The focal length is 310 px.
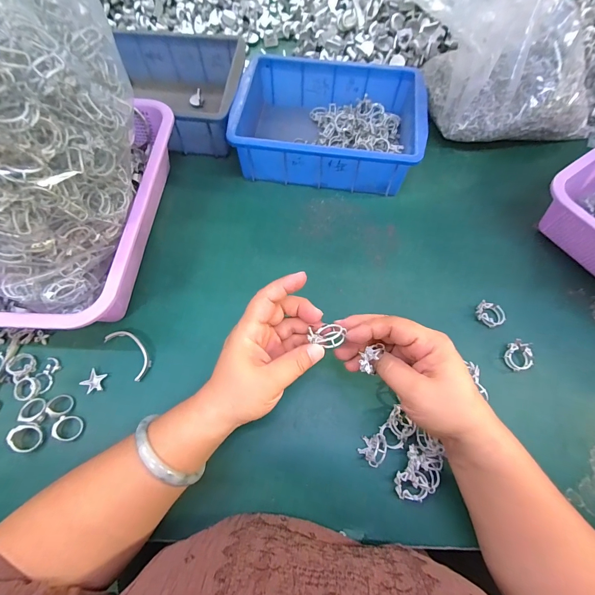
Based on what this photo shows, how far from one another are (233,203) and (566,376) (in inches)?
17.53

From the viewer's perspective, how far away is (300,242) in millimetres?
398

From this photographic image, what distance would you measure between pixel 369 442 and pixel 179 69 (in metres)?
0.602

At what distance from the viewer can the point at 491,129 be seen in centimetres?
41.8

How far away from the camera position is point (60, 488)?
0.767 ft

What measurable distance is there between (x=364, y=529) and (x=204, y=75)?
65.1 cm

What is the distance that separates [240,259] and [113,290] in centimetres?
14.9

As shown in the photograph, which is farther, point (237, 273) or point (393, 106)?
point (393, 106)

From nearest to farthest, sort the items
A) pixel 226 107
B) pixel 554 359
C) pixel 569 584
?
pixel 569 584
pixel 554 359
pixel 226 107

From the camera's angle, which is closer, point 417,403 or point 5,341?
point 417,403

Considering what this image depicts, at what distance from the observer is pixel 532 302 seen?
360 millimetres

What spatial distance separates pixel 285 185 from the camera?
0.436 metres

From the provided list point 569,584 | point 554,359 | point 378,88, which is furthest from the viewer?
point 378,88

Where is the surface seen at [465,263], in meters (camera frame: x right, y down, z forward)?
(0.210, -0.042, 0.384)

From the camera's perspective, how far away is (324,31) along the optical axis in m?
0.524

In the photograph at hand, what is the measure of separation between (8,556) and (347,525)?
250 millimetres

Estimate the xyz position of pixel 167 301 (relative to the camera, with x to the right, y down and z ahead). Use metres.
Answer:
(-0.155, 0.005, 0.365)

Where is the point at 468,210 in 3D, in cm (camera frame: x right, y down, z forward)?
(23.2, -11.8, 41.6)

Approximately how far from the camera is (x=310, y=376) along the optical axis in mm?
335

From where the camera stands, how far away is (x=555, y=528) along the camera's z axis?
0.220 m

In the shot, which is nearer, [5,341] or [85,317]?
[85,317]

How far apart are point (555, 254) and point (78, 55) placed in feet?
1.753

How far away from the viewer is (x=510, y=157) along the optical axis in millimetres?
455
